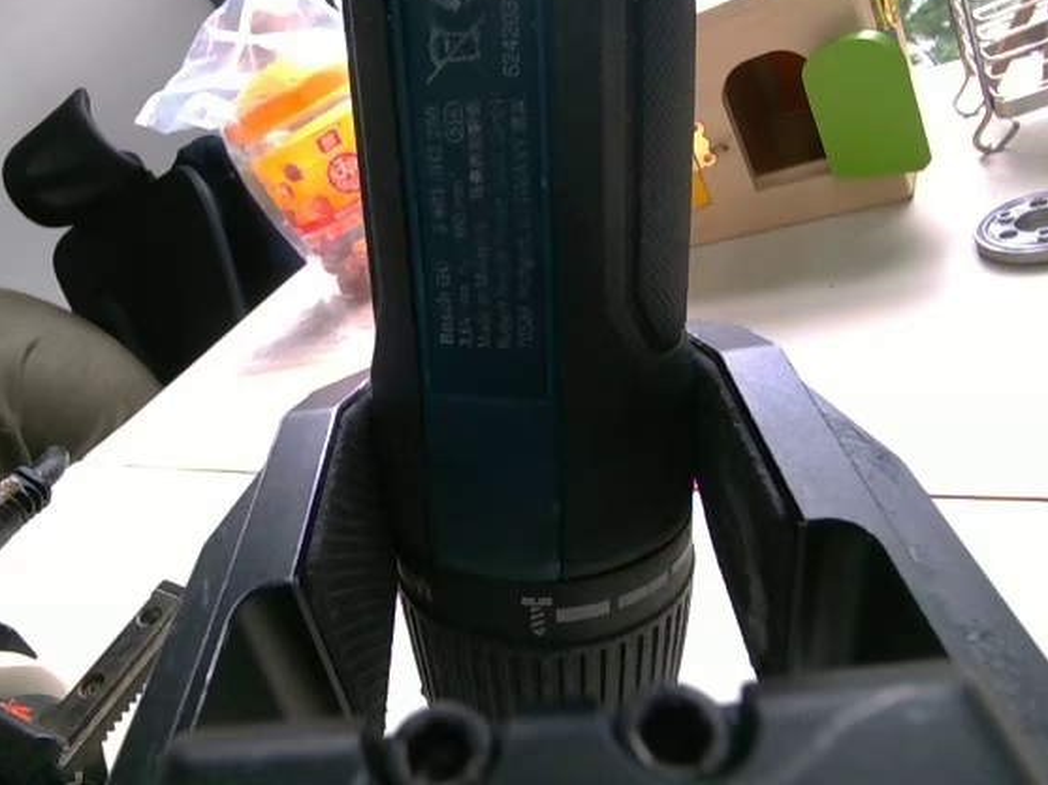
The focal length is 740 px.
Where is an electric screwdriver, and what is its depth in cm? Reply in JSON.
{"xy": [522, 12], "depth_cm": 6.3}
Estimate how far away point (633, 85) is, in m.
0.065
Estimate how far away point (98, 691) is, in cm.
17.6
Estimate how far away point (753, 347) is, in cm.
7.7
